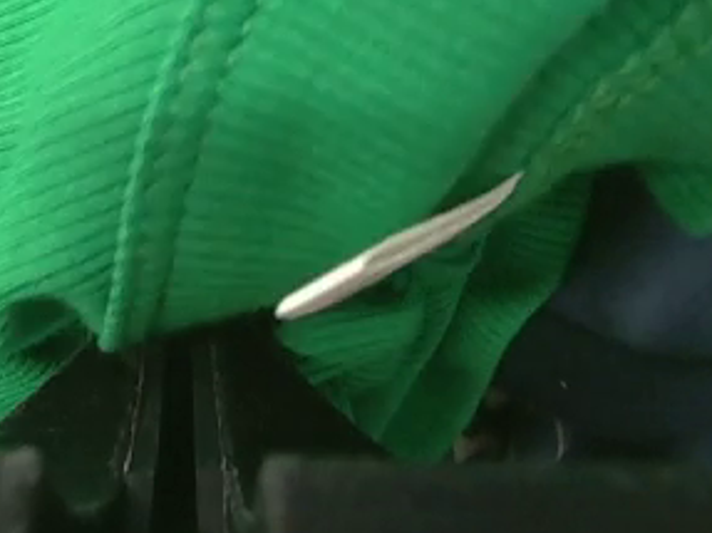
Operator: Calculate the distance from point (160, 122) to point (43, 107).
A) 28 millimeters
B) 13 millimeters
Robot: B
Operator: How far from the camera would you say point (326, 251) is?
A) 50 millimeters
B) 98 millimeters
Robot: B
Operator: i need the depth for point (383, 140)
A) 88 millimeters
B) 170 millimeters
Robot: A
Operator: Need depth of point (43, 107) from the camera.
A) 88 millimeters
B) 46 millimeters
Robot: A
